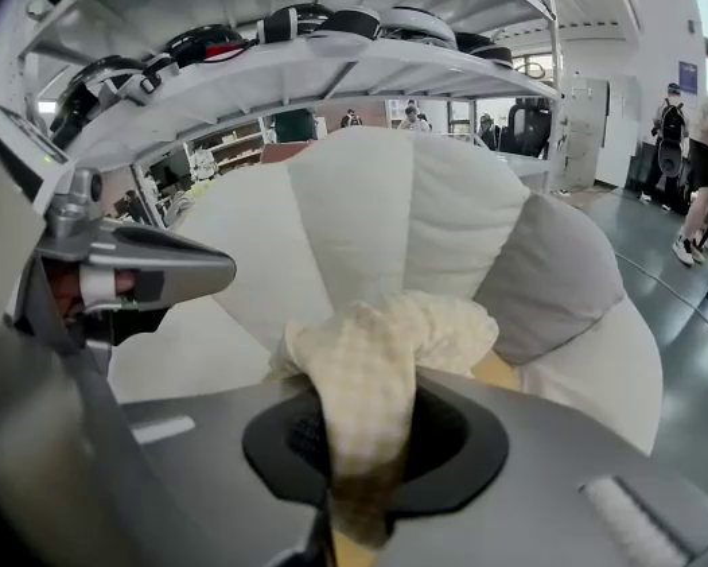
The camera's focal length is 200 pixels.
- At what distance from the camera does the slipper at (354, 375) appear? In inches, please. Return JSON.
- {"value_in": null}
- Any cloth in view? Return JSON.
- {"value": true}
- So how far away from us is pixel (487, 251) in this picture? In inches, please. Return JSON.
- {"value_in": 11.7}
